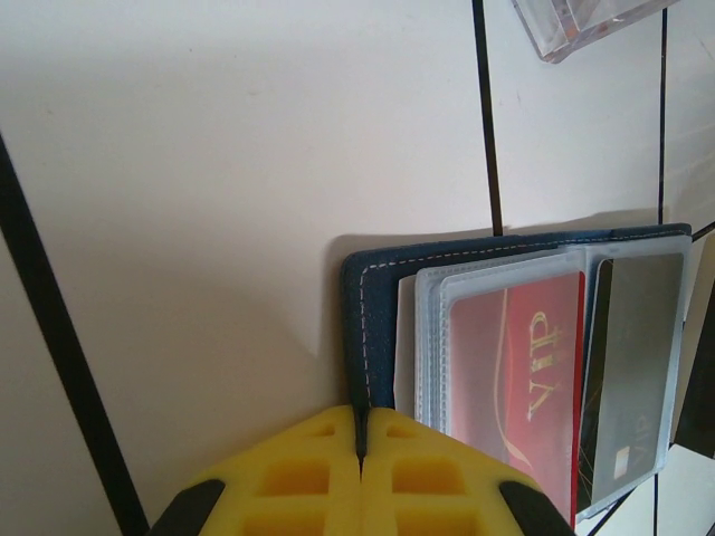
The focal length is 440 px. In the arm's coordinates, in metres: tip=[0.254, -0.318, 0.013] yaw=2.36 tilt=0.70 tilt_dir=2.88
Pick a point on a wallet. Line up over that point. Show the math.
Wallet: pixel (370, 323)
Where the gripper would land: (348, 422)
Error right in the image ≈ 0.001 m
Error up in the image ≈ 0.025 m
Image right, in the arm's axes = (cos(yaw), sin(yaw)) = (cos(2.36), sin(2.36)) = (-0.710, 0.704)
Image up, in the arm's axes = (-sin(yaw), cos(yaw)) = (-0.704, -0.710)
Move = error right · image right + error up · image up = 0.001 · (-0.710, 0.704) + 0.025 · (-0.704, -0.710) = (-0.018, -0.017) m
New position = tip + move = (0.254, -0.318) + (-0.018, -0.017) = (0.236, -0.335) m
Distance to move = √((-0.018)² + (-0.017)²) = 0.025 m
Already lined up (within 0.02 m)? 0.025 ≥ 0.02, so no
